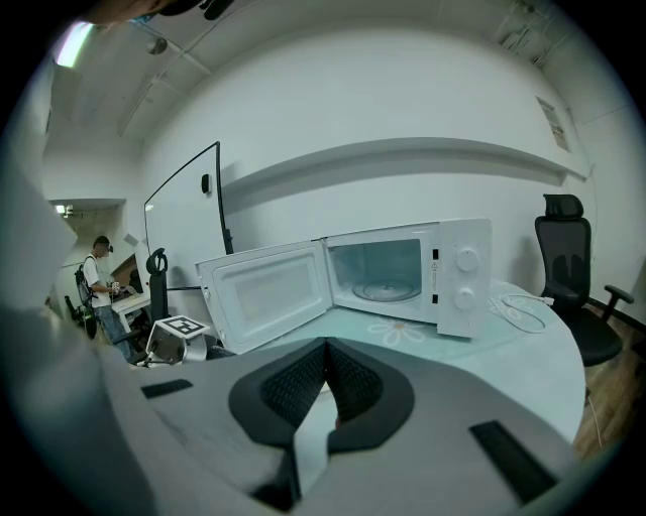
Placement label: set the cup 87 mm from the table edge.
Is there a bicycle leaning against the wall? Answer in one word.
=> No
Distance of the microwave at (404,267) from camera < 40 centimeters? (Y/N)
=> N
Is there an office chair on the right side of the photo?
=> Yes, a black one
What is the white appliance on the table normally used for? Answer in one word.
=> Heating
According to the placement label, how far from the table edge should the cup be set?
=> 87 mm
